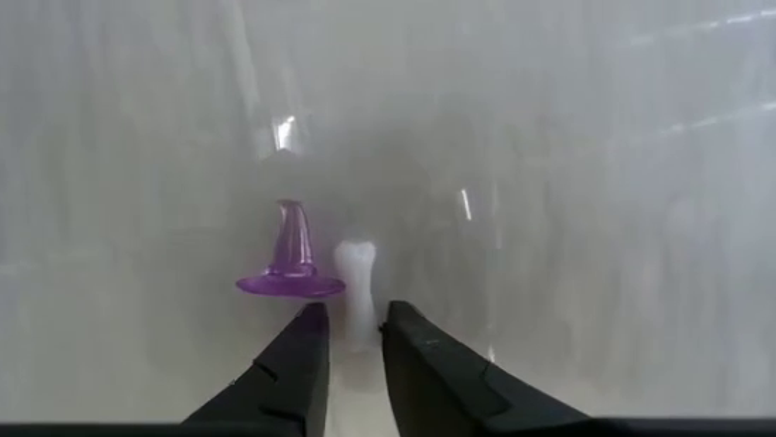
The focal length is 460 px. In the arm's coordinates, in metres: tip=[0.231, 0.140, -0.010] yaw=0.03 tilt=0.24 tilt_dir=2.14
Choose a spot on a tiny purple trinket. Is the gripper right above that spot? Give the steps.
Tiny purple trinket: pixel (289, 277)
Spot straight below the gripper: (366, 332)
Offset right in the picture: about -0.017 m
Offset up in the picture: about 0.015 m
Picture right, in the arm's axes = (cos(yaw), sin(yaw)) = (cos(0.03), sin(0.03)) = (1.000, 0.030)
Picture up, in the arm's axes = (-sin(yaw), cos(yaw)) = (-0.030, 1.000)
Move = offset right * picture right + offset up * picture up = -0.017 * (1.000, 0.030) + 0.015 * (-0.030, 1.000) = (-0.017, 0.014) m
New position = tip + move = (0.231, 0.140) + (-0.017, 0.014) = (0.214, 0.154) m
Distance to move = sqrt((-0.017)^2 + 0.014^2) = 0.022 m
Lined up (within 0.02 m)? 0.022 >= 0.02, so no
